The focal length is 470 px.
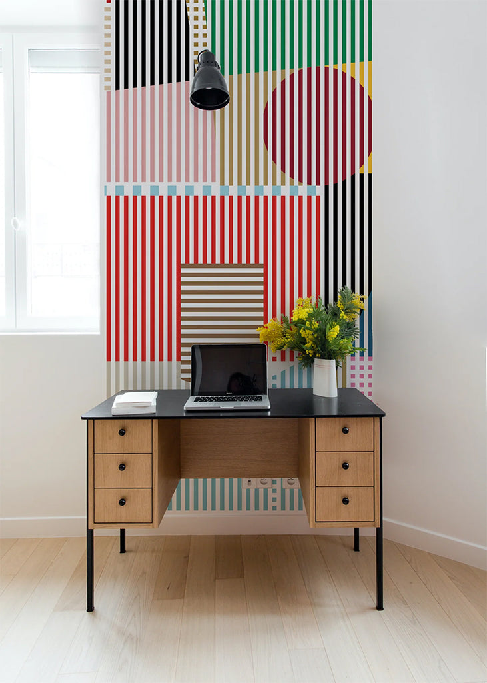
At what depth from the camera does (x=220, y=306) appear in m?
2.44

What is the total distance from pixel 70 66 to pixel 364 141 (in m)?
1.62

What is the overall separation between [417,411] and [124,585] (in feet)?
5.14

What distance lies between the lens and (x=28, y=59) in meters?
2.51

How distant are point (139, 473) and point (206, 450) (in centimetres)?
55

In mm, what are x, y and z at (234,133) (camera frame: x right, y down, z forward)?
(-44, -1066, 2416)

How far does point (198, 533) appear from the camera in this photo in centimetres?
247

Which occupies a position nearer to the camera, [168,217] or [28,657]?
[28,657]

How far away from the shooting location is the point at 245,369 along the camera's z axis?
215 centimetres

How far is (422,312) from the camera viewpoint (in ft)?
7.51

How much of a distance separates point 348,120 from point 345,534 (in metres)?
2.15

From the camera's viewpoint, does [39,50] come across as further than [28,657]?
Yes

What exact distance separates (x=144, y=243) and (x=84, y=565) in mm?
1580

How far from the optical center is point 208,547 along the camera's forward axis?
235cm

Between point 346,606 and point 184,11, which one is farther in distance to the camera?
point 184,11

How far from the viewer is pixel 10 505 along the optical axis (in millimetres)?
2455

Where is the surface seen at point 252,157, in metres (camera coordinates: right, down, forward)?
(0.05, -0.95, 2.42)

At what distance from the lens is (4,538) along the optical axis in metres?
2.45

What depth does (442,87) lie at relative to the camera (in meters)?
2.19

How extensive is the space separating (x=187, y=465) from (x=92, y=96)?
6.62 feet

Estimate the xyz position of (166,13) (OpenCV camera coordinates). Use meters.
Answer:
(-0.39, -1.66, 2.38)
